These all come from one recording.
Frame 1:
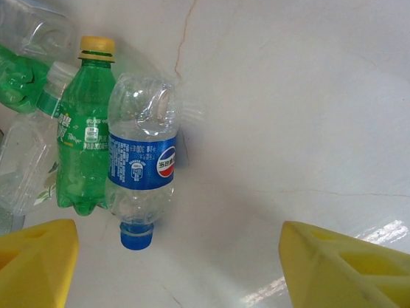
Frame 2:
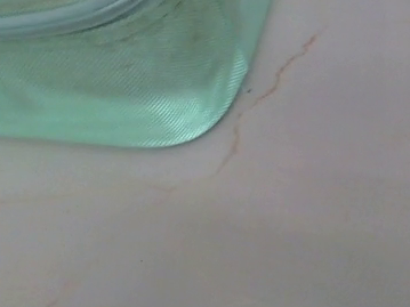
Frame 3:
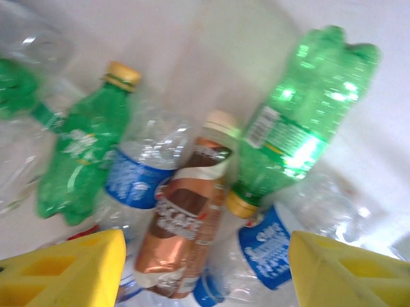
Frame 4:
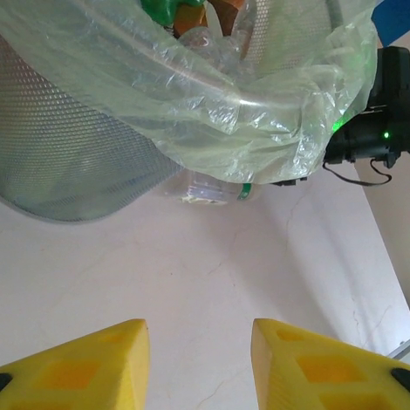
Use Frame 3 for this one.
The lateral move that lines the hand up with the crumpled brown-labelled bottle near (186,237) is 1.6 centimeters left.
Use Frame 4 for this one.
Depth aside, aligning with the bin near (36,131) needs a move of 10.0 centimeters left and 2.4 centimeters up.
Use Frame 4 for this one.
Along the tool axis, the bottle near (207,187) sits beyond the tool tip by 37.9 centimeters.
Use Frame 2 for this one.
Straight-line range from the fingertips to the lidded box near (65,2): 10.4 centimeters.
